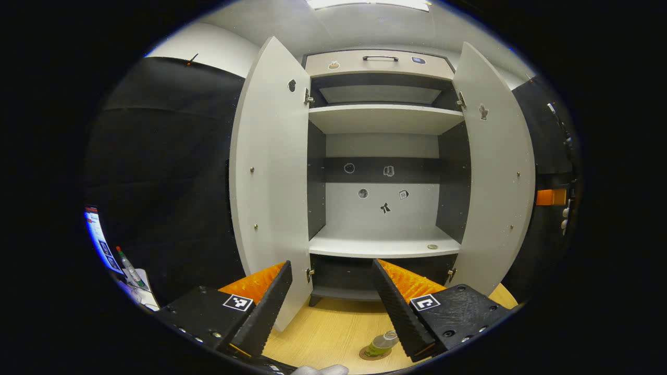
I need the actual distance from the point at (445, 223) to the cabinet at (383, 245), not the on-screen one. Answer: 27.8 cm.
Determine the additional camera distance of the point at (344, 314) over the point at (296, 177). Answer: 8.6 cm.
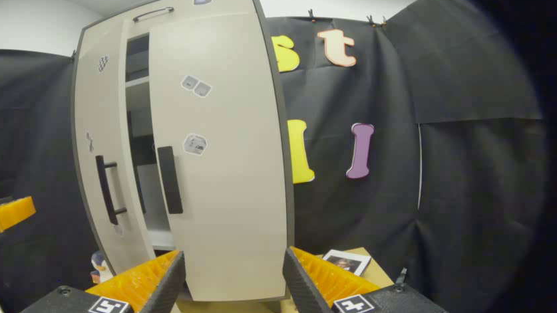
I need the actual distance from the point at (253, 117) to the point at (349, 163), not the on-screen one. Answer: 70.9 cm.
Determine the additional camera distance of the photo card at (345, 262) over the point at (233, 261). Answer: 22.1 cm.
